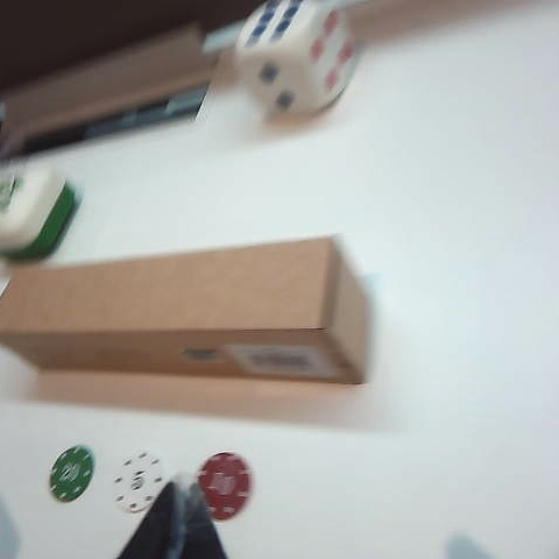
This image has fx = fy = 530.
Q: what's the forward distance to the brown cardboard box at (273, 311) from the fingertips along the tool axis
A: 18.5 cm
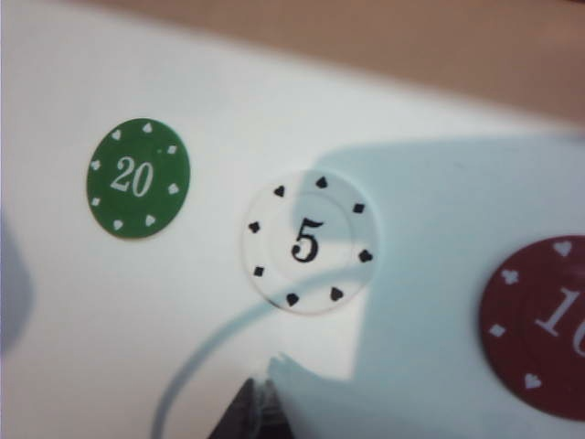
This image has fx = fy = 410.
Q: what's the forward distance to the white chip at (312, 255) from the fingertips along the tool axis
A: 2.8 cm
